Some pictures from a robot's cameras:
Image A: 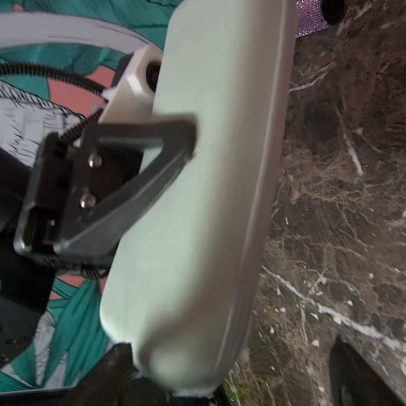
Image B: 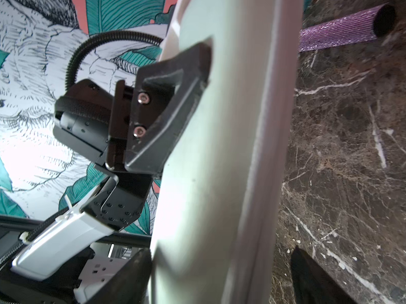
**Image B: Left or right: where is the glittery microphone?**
Right

